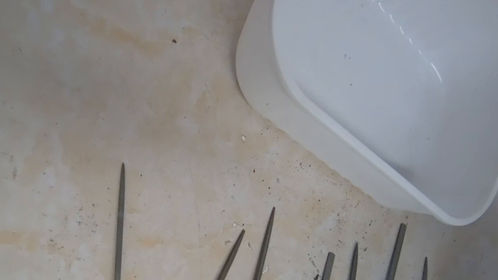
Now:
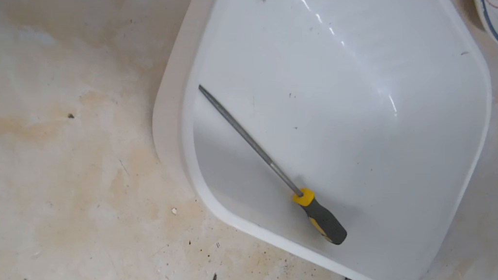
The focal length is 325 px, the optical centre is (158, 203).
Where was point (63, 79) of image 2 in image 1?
[172, 13]
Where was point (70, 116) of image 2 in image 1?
[174, 41]
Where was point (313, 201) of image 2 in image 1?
hidden
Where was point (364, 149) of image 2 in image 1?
[411, 124]
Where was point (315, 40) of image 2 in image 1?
[366, 20]
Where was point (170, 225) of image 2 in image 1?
[239, 150]
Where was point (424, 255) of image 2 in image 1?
[475, 207]
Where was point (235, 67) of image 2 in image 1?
[300, 29]
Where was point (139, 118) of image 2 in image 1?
[223, 54]
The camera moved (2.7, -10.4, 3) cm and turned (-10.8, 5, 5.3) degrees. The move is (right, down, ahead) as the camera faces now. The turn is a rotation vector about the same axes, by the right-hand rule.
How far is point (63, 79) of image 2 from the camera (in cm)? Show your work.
In image 1: (172, 13)
Lens distortion: small, but non-square pixels can throw off triangulation
Estimated depth ≈ 17.0 cm
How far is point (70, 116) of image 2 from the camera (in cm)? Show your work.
In image 1: (174, 41)
Lens distortion: small, but non-square pixels can throw off triangulation
Estimated depth ≈ 17.5 cm
